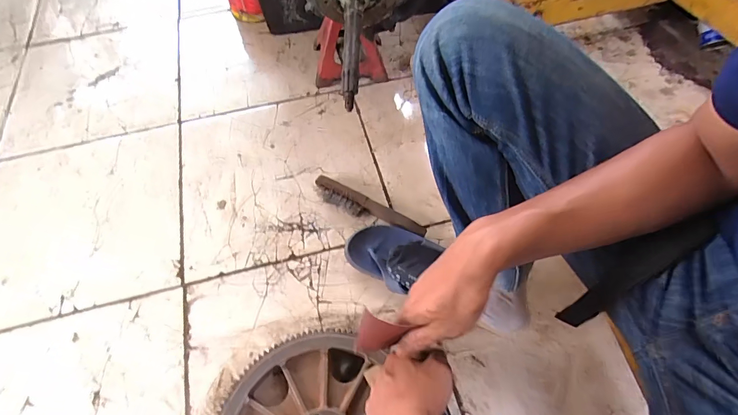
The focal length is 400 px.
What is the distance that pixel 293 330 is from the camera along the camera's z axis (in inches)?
26.24

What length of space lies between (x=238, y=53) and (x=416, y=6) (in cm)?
51.2

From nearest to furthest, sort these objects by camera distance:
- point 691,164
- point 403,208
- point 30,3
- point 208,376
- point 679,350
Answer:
point 691,164
point 679,350
point 208,376
point 403,208
point 30,3

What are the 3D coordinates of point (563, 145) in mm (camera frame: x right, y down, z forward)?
(189, -60, 384)

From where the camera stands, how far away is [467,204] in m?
0.476

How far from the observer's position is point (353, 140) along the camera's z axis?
868 mm

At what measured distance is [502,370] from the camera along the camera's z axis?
615mm

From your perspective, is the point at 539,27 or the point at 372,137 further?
the point at 372,137

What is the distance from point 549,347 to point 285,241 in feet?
1.599

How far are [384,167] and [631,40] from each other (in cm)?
71.2

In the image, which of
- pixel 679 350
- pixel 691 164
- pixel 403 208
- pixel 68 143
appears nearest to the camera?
pixel 691 164

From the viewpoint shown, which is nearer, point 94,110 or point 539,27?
point 539,27

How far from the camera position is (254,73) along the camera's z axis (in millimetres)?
997

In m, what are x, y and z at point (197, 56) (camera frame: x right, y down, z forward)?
(-0.439, -0.389, 1.015)

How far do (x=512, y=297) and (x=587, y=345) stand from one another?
0.619 feet

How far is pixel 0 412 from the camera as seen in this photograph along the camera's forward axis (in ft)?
1.985

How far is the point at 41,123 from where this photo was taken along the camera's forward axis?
0.898 meters

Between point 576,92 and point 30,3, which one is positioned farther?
point 30,3

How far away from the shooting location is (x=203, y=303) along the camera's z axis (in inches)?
27.21

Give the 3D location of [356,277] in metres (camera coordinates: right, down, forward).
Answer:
(-0.023, 0.126, 0.708)

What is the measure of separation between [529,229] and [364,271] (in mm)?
403

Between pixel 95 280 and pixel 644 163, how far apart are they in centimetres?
83.1

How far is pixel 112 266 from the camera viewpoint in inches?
28.52
